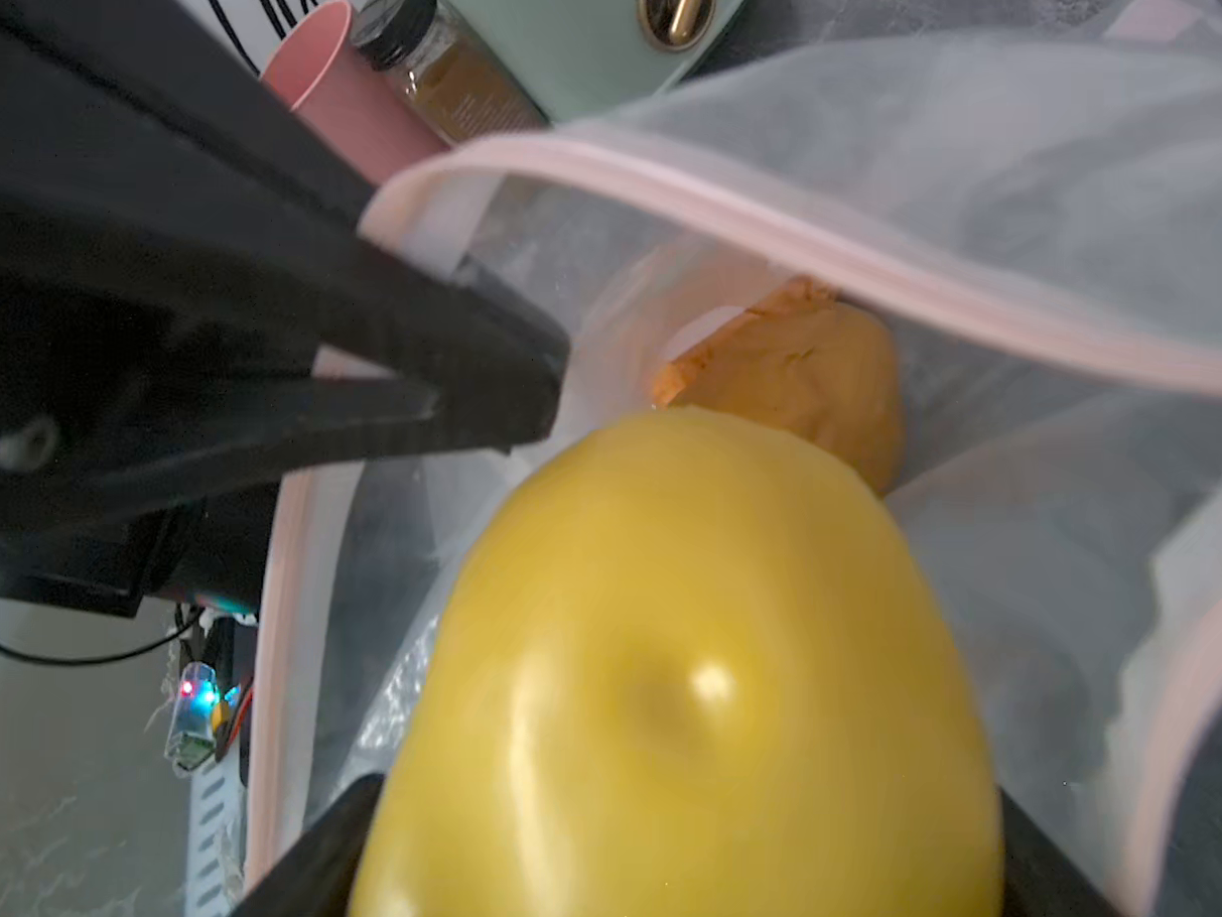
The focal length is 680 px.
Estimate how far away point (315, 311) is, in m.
0.073
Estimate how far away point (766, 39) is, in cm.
32.7
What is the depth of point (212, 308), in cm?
7.0
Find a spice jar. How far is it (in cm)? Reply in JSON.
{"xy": [445, 73], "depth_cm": 31.8}
